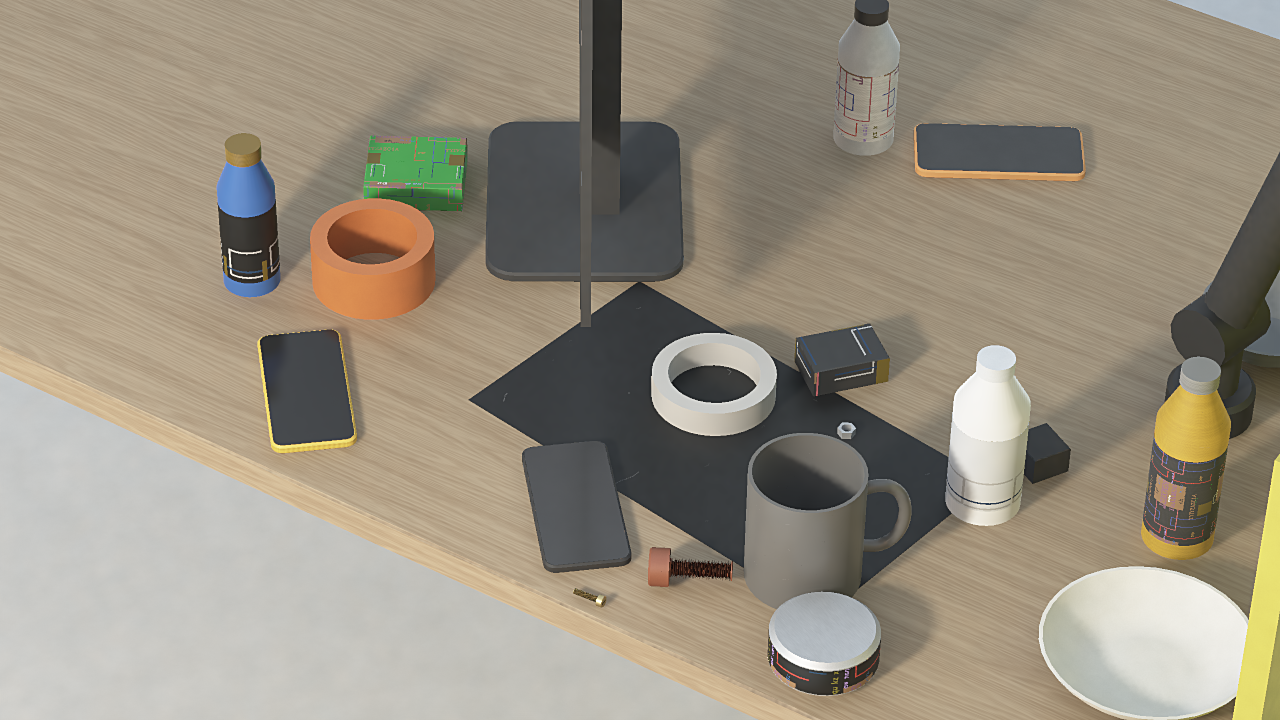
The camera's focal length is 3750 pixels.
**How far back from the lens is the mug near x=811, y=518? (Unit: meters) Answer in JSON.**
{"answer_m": 2.83}

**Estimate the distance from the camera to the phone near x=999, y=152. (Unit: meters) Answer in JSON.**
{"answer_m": 3.33}

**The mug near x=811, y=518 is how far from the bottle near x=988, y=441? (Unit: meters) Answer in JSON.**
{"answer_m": 0.18}

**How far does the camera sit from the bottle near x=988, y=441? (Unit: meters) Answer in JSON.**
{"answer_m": 2.91}

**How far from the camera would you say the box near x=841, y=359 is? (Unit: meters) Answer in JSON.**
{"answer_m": 3.08}

